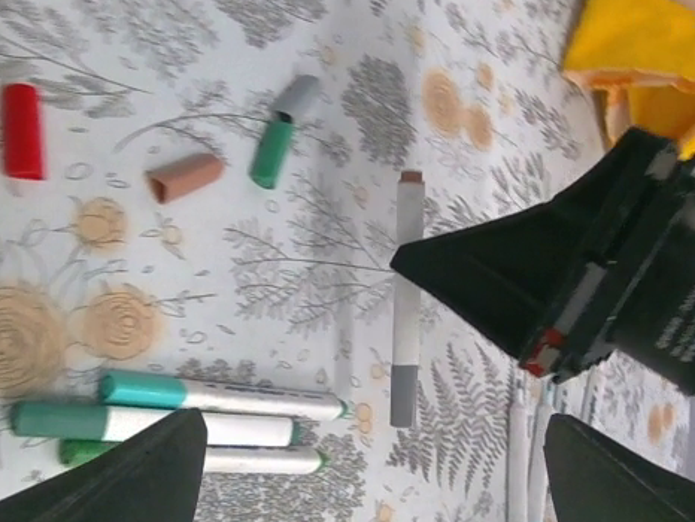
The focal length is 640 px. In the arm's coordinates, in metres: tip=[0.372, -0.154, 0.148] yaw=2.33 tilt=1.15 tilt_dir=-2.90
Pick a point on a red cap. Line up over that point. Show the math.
Red cap: pixel (23, 118)
Spot straight below the gripper: (117, 406)
Error right in the picture ≈ -0.036 m
Error up in the picture ≈ 0.099 m
Picture right, in the arm's axes = (cos(yaw), sin(yaw)) = (cos(2.33), sin(2.33)) = (-0.688, 0.725)
Picture up, in the arm's axes = (-sin(yaw), cos(yaw)) = (-0.725, -0.688)
Move = error right × picture right + error up × picture up = -0.036 × (-0.688, 0.725) + 0.099 × (-0.725, -0.688) = (-0.047, -0.094) m
Target = tip + move = (0.372, -0.154) + (-0.047, -0.094) = (0.325, -0.248) m
Length of the move = √((-0.047)² + (-0.094)²) = 0.105 m
Lined up before the move (within 0.02 m)? 0.105 ≥ 0.02, so no
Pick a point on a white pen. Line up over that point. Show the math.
White pen: pixel (518, 419)
Spot straight below the gripper: (117, 406)
Error right in the picture ≈ 0.291 m
Error up in the picture ≈ -0.019 m
Picture right, in the arm's axes = (cos(yaw), sin(yaw)) = (cos(2.33), sin(2.33)) = (-0.688, 0.725)
Picture up, in the arm's axes = (-sin(yaw), cos(yaw)) = (-0.725, -0.688)
Move = error right × picture right + error up × picture up = 0.291 × (-0.688, 0.725) + (-0.019) × (-0.725, -0.688) = (-0.186, 0.224) m
Target = tip + move = (0.372, -0.154) + (-0.186, 0.224) = (0.186, 0.070) m
Length of the move = √((-0.186)² + 0.224²) = 0.291 m
Lined up before the move (within 0.02 m)? 0.291 ≥ 0.02, so no
